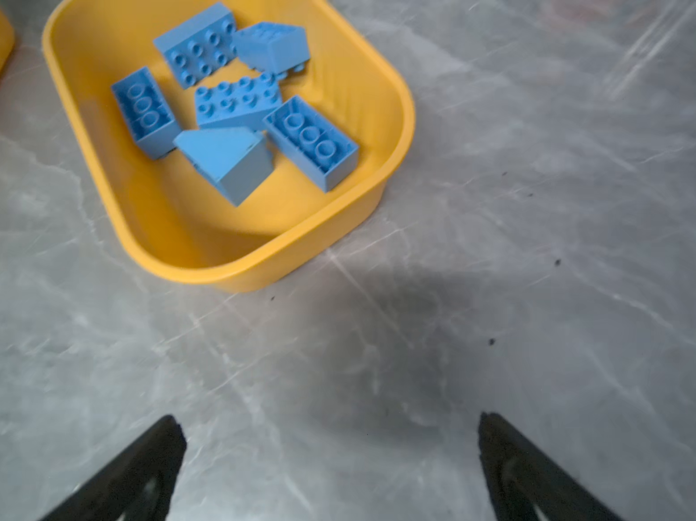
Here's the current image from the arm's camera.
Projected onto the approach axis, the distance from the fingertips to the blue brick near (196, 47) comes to 22.2 cm.
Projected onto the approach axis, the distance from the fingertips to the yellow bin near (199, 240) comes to 12.8 cm.
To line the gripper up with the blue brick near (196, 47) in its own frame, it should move 10.0 cm to the left and 12.0 cm up.
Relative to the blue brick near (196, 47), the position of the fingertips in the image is lower.
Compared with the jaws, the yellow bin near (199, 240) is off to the left.
